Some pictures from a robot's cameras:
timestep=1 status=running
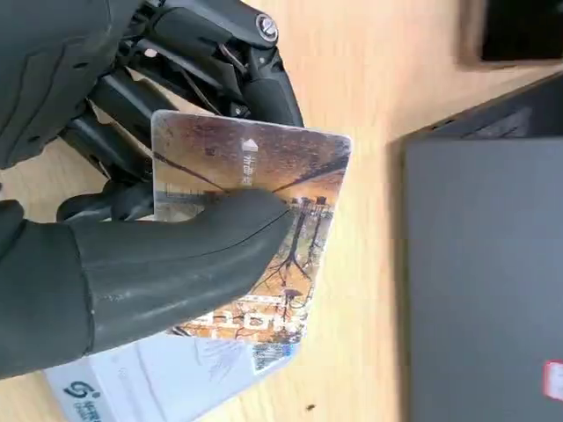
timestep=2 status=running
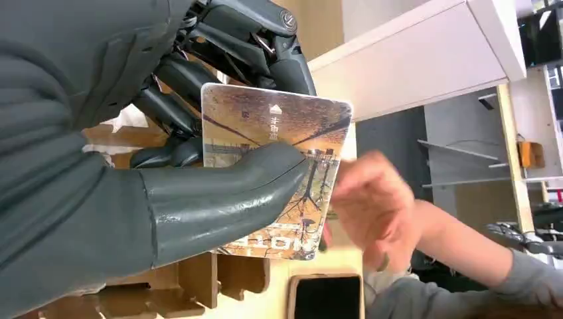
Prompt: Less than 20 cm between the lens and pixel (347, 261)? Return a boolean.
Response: false

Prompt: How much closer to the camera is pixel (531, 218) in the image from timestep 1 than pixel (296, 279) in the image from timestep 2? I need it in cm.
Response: 13.5

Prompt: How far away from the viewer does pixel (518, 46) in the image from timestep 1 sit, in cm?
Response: 30.7

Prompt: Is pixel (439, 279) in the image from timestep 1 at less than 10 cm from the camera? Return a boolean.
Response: false

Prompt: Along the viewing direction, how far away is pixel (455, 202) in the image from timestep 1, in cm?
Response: 25.2

